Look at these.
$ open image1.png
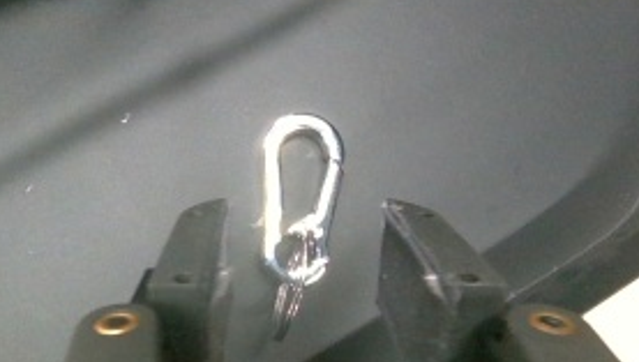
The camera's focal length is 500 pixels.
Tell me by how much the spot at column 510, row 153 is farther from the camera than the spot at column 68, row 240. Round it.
About 3cm.
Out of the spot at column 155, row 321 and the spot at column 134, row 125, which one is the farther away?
The spot at column 134, row 125.
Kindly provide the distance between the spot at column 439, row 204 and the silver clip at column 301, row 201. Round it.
About 4cm.
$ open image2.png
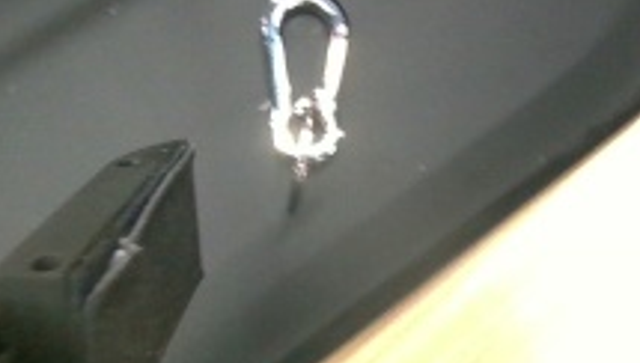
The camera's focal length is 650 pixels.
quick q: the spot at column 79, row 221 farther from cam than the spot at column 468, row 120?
No.
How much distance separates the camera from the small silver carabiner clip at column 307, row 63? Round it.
About 18cm.
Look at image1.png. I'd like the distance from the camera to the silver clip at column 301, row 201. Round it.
About 15cm.
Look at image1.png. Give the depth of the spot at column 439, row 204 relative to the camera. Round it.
About 16cm.
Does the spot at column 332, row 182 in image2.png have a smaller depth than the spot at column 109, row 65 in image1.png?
No.
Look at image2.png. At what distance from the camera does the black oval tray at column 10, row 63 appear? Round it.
About 17cm.
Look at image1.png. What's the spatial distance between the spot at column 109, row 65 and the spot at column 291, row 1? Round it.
About 6cm.
